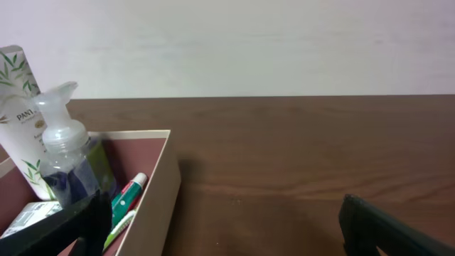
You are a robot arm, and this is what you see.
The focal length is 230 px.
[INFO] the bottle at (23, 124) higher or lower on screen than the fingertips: Higher
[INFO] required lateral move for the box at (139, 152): Left
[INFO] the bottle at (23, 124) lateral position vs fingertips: 22.7 centimeters left
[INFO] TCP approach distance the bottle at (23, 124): 16.0 centimeters
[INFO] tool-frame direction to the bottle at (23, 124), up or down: Down
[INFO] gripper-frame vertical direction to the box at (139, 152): Down
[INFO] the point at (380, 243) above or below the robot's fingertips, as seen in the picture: Below
